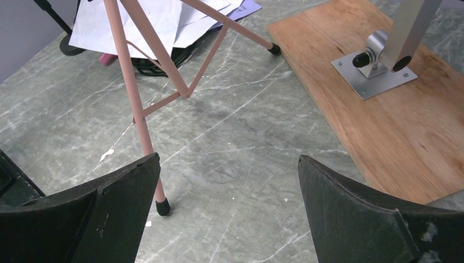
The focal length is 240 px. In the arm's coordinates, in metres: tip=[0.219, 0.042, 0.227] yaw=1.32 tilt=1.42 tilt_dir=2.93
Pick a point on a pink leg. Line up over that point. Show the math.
Pink leg: at (163, 199)
Spot straight below the gripper: (267, 223)
Offset right in the picture: about -0.152 m
Offset up in the picture: about 0.033 m
Picture right, in the arm's axes = (cos(yaw), sin(yaw)) = (cos(1.32), sin(1.32)) = (0.248, 0.969)
Picture up, in the arm's axes = (-sin(yaw), cos(yaw)) = (-0.969, 0.248)
Move = offset right * picture right + offset up * picture up = -0.152 * (0.248, 0.969) + 0.033 * (-0.969, 0.248) = (-0.070, -0.139) m
Goal = tip + move = (0.219, 0.042) + (-0.070, -0.139) = (0.149, -0.097) m
Distance to move = sqrt((-0.070)^2 + (-0.139)^2) = 0.156 m
Lined up before the move (within 0.02 m)? 0.156 >= 0.02, so no
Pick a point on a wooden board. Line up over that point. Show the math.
Wooden board: at (398, 129)
Spot straight below the gripper: (267, 223)
Offset right in the picture: about 0.206 m
Offset up in the picture: about 0.124 m
Picture right, in the arm's axes = (cos(yaw), sin(yaw)) = (cos(1.32), sin(1.32)) = (0.248, 0.969)
Picture up, in the arm's axes = (-sin(yaw), cos(yaw)) = (-0.969, 0.248)
Move = offset right * picture right + offset up * picture up = 0.206 * (0.248, 0.969) + 0.124 * (-0.969, 0.248) = (-0.069, 0.230) m
Goal = tip + move = (0.219, 0.042) + (-0.069, 0.230) = (0.150, 0.272) m
Distance to move = sqrt((-0.069)^2 + 0.230^2) = 0.240 m
Lined up before the move (within 0.02 m)? 0.240 >= 0.02, so no
